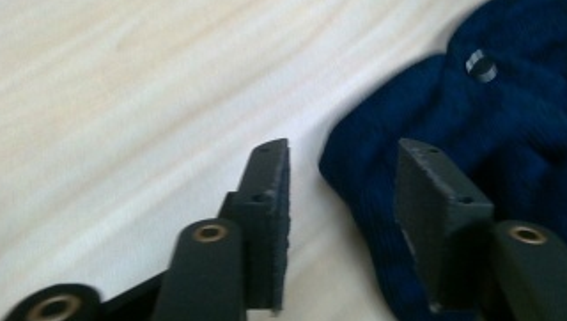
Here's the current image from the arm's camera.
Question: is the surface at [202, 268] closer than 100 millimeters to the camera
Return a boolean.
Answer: true

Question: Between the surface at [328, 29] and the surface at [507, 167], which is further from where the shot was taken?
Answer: the surface at [328, 29]

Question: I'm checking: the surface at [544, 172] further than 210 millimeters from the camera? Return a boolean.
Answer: false

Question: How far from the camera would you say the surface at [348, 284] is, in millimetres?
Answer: roughly 144 millimeters

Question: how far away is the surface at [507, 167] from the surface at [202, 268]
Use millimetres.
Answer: roughly 114 millimeters

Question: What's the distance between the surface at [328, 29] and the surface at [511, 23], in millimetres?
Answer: roughly 91 millimeters

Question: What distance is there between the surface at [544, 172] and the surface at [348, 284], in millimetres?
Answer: roughly 79 millimeters

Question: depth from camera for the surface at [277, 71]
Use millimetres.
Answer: roughly 178 millimeters

